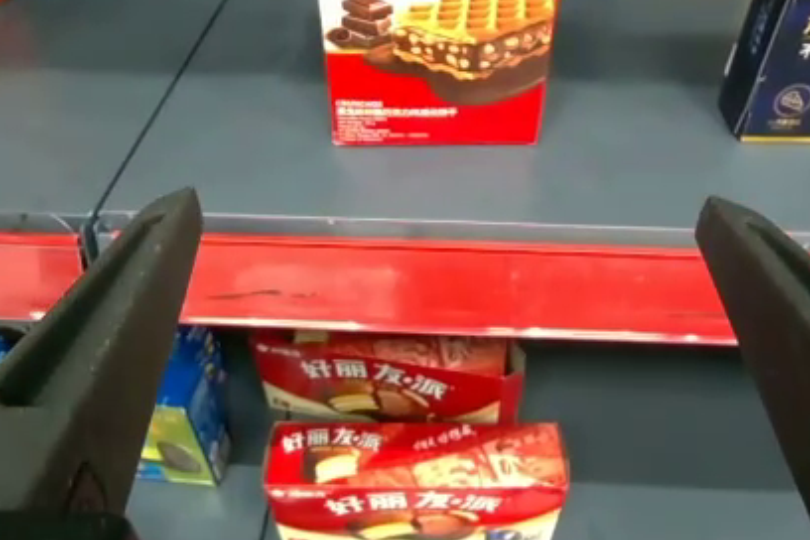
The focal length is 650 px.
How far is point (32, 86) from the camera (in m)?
0.355
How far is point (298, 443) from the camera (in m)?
0.514
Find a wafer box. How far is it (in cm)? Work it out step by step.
Pixel: (437, 4)
Edge pixels: (320, 10), (558, 10)
Span in the image = 558 - 320 = 238 px
Actual span ≈ 9.6 cm
Distance from the camera = focal length · actual span / span in the image = 650 · 9.6 / 238 = 26.2 cm
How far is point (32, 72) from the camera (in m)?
0.367
